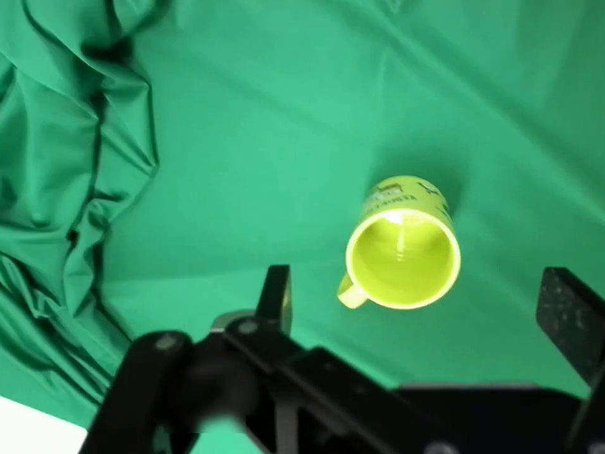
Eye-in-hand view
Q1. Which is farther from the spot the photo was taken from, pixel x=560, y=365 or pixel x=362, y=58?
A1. Pixel x=560, y=365

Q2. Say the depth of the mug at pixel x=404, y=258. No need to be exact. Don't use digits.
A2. Forty-two centimetres

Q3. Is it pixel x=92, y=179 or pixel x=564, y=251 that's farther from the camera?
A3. Pixel x=92, y=179

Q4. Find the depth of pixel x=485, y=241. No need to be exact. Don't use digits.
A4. Forty-three centimetres

